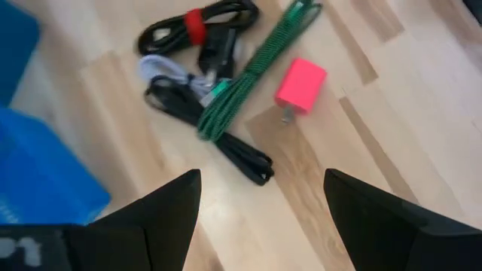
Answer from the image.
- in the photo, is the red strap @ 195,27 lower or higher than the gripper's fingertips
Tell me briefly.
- In the photo, the red strap @ 195,27 appears higher than the gripper's fingertips.
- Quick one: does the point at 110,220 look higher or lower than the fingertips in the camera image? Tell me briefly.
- The point at 110,220 is lower in the camera image.
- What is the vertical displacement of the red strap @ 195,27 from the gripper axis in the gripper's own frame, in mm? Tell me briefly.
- Around 75 mm up, I think.
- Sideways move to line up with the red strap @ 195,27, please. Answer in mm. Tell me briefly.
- It comes to 55 mm to the left.
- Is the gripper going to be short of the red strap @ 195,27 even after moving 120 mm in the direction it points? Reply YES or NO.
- YES
